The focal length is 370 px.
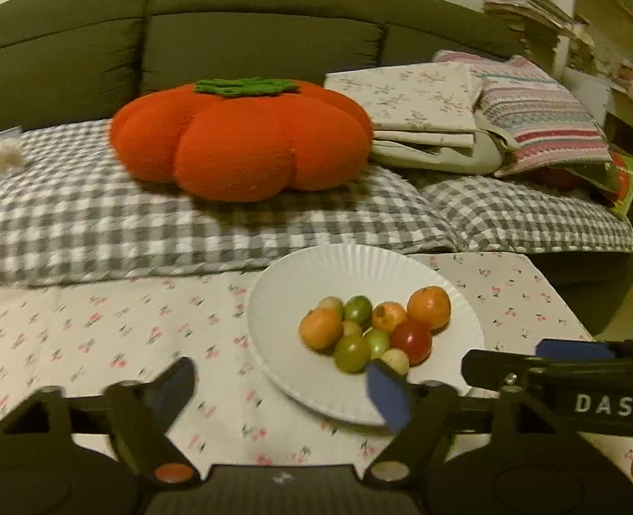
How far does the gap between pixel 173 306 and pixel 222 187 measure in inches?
5.08

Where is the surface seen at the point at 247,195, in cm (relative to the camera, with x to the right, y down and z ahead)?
(-7.2, -6.5, 37.8)

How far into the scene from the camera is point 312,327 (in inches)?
11.43

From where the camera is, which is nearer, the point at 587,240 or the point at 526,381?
the point at 526,381

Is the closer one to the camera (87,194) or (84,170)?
(87,194)

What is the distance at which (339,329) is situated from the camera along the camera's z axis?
0.975ft

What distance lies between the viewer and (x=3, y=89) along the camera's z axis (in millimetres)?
583

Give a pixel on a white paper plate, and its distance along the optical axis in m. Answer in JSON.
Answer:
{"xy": [287, 302], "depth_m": 0.326}

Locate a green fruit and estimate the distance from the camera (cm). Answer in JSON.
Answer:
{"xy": [352, 352], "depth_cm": 28.1}

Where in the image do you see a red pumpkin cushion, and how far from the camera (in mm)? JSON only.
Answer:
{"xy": [237, 139], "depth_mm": 354}

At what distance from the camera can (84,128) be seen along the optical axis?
2.027ft

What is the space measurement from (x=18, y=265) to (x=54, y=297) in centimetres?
6.4

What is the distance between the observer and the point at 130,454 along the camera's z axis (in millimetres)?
59

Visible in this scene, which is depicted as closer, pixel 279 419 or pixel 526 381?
pixel 526 381

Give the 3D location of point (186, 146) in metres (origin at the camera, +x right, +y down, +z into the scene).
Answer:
(-0.129, -0.114, 0.345)

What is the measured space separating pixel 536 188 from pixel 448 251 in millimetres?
341

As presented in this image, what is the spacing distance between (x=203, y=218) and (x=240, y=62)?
1.760ft

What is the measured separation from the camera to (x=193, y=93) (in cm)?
41.4

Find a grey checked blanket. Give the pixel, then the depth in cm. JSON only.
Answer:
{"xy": [89, 213], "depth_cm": 35.3}

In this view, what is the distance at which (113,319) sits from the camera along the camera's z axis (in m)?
0.309

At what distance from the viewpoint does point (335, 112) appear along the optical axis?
418 millimetres

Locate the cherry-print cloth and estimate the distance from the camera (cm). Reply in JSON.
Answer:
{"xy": [65, 342], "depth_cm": 27.7}

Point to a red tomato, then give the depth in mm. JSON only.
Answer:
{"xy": [410, 340], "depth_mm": 288}
